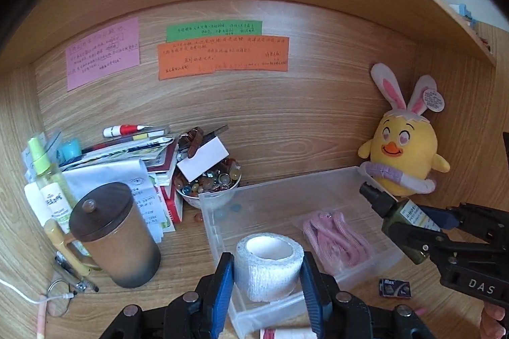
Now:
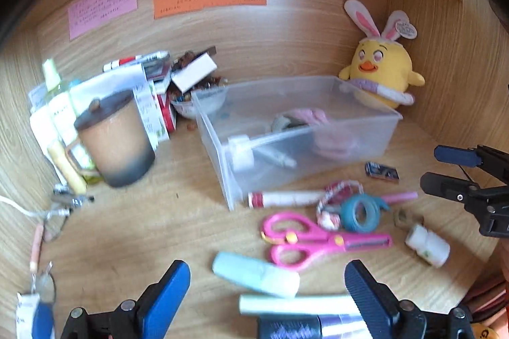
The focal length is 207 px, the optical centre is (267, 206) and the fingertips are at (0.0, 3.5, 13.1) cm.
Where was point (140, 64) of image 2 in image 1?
[138, 158]
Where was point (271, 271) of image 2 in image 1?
out of view
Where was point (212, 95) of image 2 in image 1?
[222, 194]
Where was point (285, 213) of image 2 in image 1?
out of view
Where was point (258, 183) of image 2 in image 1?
[269, 315]
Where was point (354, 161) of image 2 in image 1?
[368, 277]
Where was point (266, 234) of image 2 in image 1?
out of view
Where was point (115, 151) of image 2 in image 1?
[118, 262]
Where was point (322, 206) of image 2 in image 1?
out of view
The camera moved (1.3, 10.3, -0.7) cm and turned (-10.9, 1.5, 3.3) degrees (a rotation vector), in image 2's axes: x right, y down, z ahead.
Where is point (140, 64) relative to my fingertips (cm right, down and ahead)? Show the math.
Match in image 1: (138, 158)
Lens distortion: too large to triangulate
Depth by eye ~ 17.5 cm
Right of the camera ~ -15.8 cm
Down from the camera ~ -17.6 cm
From the fingertips = (right, down, depth) - fingertips = (-15.8, -17.6, 17.5) - (0.0, 3.5, 13.1) = (-15.8, -21.1, 4.4) cm
Is that point where the fingertips would close? no
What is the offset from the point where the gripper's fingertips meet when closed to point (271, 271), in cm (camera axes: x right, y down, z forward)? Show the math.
Match in image 1: out of view, so can't triangulate
Depth by eye ~ 16.2 cm
Right of the camera ~ 0.3 cm
Down from the camera ~ 5.3 cm
From the fingertips = (right, down, depth) - fingertips = (0.3, 5.3, 16.2) - (0.0, 3.5, 13.1) = (0.3, 1.8, 3.1) cm
Is that point where the fingertips would close? no
